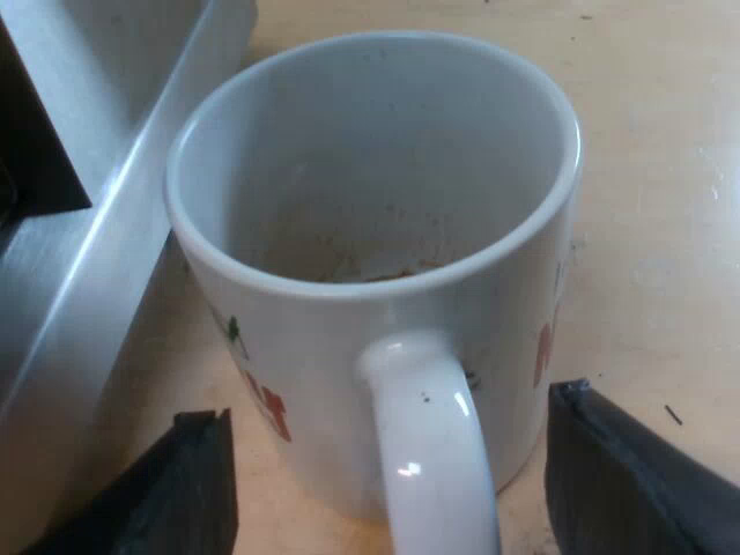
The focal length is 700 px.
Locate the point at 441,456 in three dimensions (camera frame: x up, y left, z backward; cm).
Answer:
(-2.7, -1.0, -11.3)

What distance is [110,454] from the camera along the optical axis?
211 millimetres

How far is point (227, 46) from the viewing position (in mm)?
290

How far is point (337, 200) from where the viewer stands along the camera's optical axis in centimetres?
19.6

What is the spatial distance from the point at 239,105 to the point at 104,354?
8.4 centimetres

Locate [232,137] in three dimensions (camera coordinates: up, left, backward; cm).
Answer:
(3.5, 3.4, -16.2)

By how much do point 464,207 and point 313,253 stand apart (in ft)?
0.148

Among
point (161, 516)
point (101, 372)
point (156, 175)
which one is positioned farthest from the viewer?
point (156, 175)

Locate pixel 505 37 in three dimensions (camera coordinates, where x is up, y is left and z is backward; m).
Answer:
(0.122, -0.061, -0.343)

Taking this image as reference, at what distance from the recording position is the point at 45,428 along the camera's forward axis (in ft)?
0.575

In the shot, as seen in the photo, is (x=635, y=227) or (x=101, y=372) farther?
(x=635, y=227)

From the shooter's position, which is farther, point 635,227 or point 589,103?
point 589,103

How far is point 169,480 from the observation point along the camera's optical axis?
9.5 centimetres

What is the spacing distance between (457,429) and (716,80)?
0.852 feet

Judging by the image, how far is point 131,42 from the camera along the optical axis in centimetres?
22.2

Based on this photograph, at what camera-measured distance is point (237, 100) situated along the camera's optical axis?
0.529 feet

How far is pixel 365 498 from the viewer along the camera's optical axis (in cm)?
17.9

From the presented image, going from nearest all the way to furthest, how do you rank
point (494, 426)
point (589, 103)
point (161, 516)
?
1. point (161, 516)
2. point (494, 426)
3. point (589, 103)

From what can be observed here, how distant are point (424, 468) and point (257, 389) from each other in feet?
0.195

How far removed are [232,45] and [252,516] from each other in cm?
19.6

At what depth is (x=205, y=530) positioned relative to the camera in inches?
4.13

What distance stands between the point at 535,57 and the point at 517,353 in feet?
0.724
